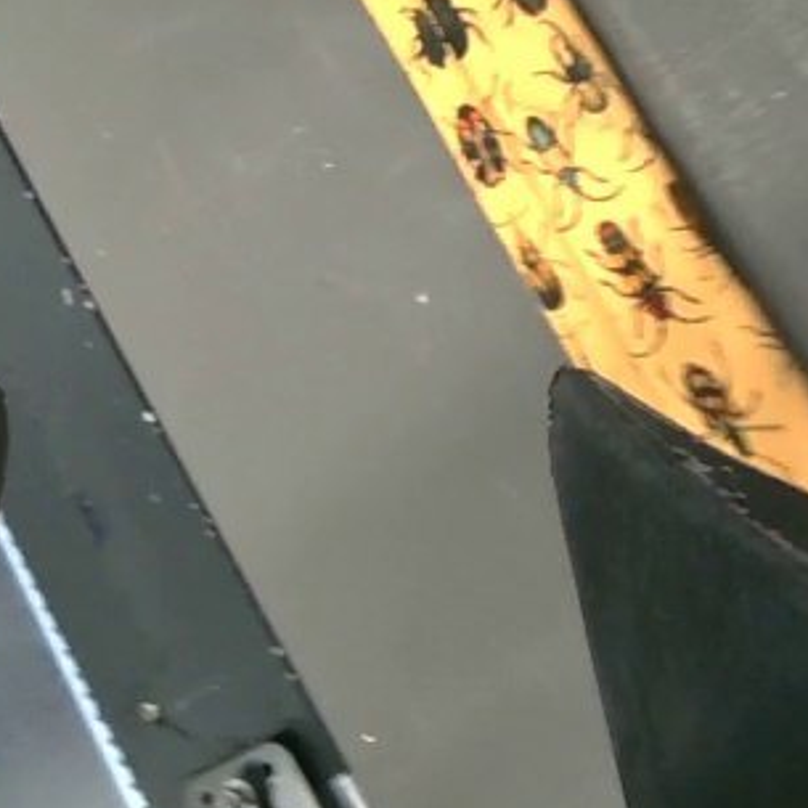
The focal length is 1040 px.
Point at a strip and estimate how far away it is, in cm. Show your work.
Pixel: (584, 202)
Edges: (432, 120), (583, 22)
Span in pixels = sqrt((583 - 432)^2 + (120 - 22)^2) = 180 px
Actual span ≈ 5.4 cm
Depth = focal length * actual span / span in pixels = 1040 * 5.4 / 180 = 31.2 cm
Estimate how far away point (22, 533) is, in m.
0.470
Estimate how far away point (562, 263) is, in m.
0.297
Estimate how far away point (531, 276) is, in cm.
30.5
